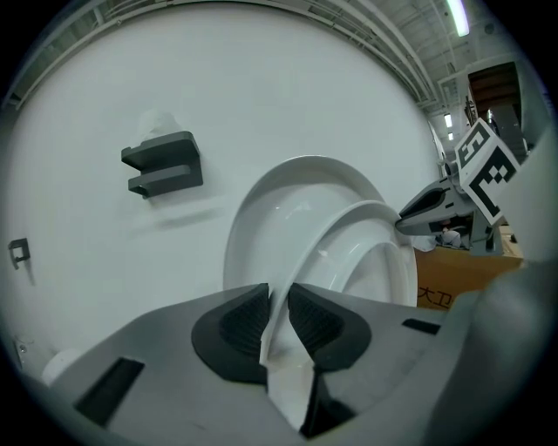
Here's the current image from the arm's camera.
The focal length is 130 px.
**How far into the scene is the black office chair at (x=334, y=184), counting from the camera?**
Black office chair not visible.

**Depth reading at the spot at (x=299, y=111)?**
Approximately 38.6 centimeters.

